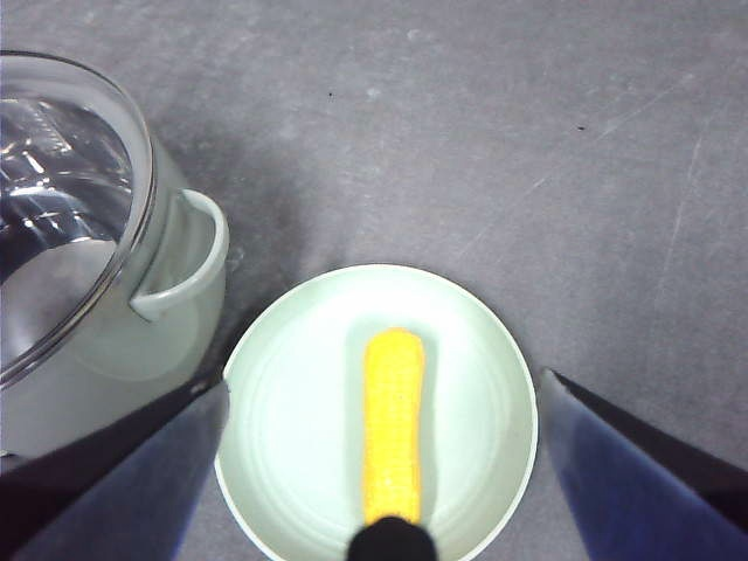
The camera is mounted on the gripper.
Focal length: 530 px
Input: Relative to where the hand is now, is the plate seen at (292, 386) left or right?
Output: Left
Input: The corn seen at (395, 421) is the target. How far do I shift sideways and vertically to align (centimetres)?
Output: Right 0.8 cm / down 11.8 cm
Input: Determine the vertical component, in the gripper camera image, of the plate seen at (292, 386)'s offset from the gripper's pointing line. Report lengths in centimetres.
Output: Down 12.6 cm
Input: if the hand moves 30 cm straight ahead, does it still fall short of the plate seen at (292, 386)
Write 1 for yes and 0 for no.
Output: 0
